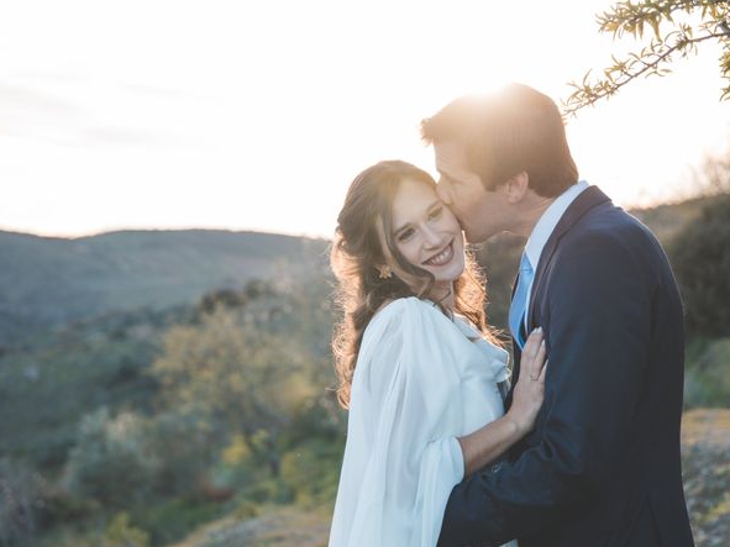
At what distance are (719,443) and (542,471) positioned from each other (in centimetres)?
708

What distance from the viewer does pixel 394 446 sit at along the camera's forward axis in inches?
99.1

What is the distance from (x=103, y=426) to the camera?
25645 mm

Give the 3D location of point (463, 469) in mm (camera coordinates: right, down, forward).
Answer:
(288, 572, 2447)

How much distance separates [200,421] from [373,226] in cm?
2365

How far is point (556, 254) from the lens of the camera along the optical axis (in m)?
2.27

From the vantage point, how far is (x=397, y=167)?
3.03m

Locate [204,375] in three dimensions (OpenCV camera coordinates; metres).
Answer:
(-4.88, 3.12, 25.48)

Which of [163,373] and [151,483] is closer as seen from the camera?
[151,483]

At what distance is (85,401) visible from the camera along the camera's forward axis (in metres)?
40.9

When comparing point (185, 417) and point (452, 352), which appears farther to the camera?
point (185, 417)

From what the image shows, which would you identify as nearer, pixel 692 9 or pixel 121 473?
pixel 692 9

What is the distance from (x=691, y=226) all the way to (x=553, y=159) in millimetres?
14644

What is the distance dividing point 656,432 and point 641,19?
1094 mm

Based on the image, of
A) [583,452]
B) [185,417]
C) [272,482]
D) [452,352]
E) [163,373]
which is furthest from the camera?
[163,373]

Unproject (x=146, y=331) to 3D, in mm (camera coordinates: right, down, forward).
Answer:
(-13864, 3678, 53107)

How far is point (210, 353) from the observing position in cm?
2682

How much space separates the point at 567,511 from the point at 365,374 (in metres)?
0.75

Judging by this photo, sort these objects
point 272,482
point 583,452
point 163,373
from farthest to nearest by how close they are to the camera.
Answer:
point 163,373 > point 272,482 > point 583,452

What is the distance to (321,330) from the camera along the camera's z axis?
25.3m

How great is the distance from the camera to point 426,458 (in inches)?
97.3

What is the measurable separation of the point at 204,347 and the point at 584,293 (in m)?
25.4

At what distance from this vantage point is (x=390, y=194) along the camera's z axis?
2997mm
